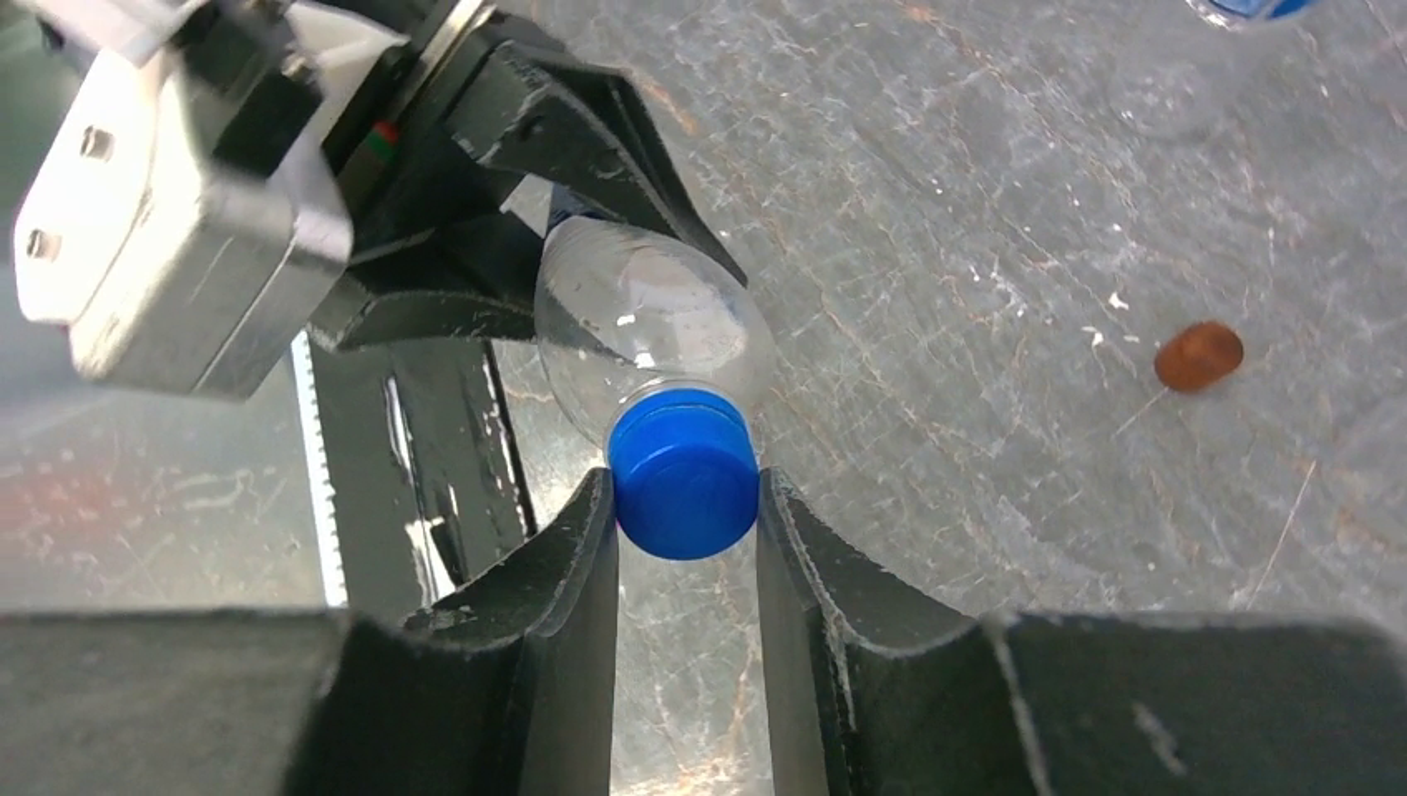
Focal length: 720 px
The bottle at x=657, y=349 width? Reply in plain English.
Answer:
5.7cm or so.
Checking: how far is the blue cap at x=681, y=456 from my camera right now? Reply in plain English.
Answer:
13.4cm.
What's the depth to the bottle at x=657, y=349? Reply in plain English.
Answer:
Looks like 17.7cm.
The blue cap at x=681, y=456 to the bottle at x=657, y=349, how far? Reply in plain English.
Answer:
4.9cm
